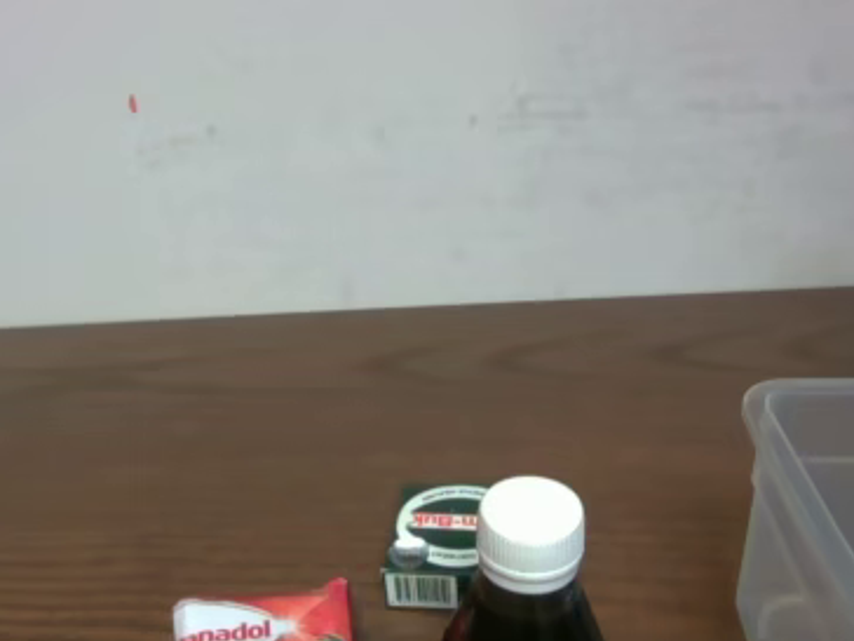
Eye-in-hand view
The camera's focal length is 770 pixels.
Prompt: Answer farther or closer: relative to the camera, which way must the small green box located at x=428, y=567 move to reach the white cap located at x=529, y=508?
Response: Closer.

Prompt: Does the white cap located at x=529, y=508 measure wider than 10 millimeters?
Response: Yes.

